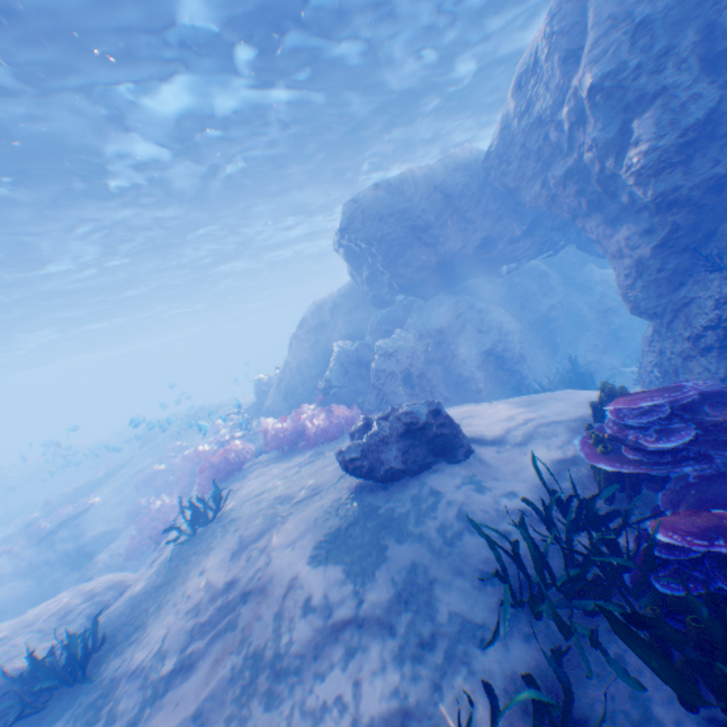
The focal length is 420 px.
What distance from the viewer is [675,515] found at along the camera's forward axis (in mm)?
3989

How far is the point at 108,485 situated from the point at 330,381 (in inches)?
718

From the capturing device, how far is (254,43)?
11.2 metres

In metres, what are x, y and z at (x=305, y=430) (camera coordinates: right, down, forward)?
(-1.49, 1.73, 11.11)

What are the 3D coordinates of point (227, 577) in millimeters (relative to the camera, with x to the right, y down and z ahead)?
(-1969, 3089, 6286)

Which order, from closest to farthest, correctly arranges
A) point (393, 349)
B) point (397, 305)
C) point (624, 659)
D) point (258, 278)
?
point (624, 659)
point (393, 349)
point (397, 305)
point (258, 278)

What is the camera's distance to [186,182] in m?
17.8

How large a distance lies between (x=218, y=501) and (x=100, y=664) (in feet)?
9.78

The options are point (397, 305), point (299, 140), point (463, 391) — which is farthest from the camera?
point (299, 140)

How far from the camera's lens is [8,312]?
92.0 feet

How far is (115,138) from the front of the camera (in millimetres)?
13428

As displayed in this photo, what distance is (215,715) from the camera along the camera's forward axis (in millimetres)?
4600

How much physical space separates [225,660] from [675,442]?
18.6 feet

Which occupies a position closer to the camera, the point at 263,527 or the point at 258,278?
the point at 263,527

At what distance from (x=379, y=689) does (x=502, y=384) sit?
10.9 meters

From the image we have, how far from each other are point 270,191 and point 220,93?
28.6 ft

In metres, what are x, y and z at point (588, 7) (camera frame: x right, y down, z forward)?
(4.29, -6.78, 7.58)

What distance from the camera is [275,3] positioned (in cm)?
1004

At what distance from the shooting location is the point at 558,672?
3750 mm

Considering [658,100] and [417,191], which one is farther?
[417,191]

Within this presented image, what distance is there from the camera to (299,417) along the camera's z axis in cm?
1237

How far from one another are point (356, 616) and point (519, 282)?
45.3 ft

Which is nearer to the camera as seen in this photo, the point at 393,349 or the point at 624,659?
the point at 624,659
